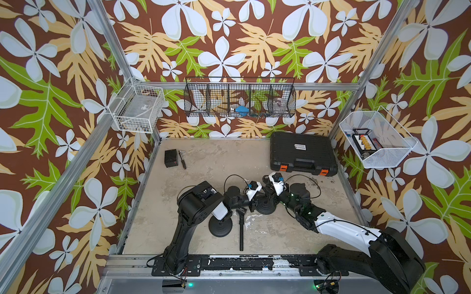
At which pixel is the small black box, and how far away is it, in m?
(171, 158), 1.077 m
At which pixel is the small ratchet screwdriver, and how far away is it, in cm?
(180, 152), 113.4 cm
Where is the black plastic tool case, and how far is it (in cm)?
(300, 151), 107.4 cm
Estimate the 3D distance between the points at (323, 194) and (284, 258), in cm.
41.6
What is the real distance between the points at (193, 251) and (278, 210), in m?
0.45
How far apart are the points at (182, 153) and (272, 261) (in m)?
0.78
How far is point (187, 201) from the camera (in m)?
0.56
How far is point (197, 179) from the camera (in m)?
1.03
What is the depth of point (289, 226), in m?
0.87
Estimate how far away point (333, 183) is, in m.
1.02
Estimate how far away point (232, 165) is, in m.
1.09
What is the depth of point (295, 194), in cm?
64.0
